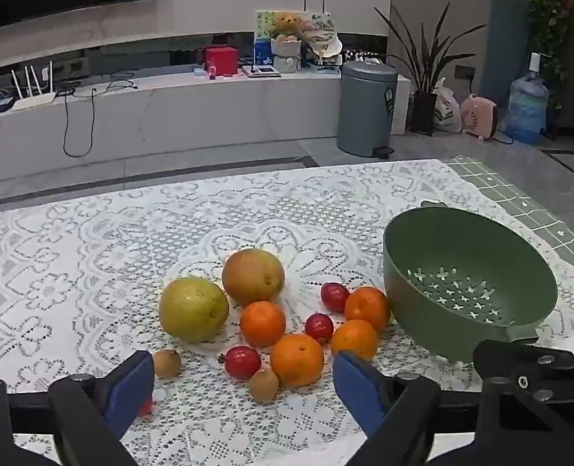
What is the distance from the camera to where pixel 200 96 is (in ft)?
5.65

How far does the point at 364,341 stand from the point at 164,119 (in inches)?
63.02

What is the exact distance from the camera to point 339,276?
0.49 meters

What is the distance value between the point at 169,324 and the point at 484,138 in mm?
2380

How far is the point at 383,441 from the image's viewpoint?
72mm

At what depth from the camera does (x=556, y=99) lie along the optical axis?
2306mm

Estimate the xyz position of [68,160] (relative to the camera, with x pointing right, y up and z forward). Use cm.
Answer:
(-96.5, 33.7, 164.7)

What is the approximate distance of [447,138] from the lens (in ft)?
7.20

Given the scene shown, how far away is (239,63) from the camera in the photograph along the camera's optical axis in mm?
1951

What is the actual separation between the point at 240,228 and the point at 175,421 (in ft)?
0.99

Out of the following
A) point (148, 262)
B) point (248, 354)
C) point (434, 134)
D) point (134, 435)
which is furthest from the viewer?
point (434, 134)

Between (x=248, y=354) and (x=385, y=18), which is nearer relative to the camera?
(x=248, y=354)

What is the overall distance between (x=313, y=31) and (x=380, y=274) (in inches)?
69.22

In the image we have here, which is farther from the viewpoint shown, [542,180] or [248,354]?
[542,180]

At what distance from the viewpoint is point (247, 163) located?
1741 mm

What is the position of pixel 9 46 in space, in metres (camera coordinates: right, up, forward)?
(-1.266, 0.912, 1.479)

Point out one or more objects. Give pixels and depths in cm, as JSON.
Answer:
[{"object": "empty green colander bowl", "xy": [470, 284], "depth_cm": 48.2}, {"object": "grey bin", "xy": [367, 108], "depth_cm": 175.3}]

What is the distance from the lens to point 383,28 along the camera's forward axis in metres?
2.06
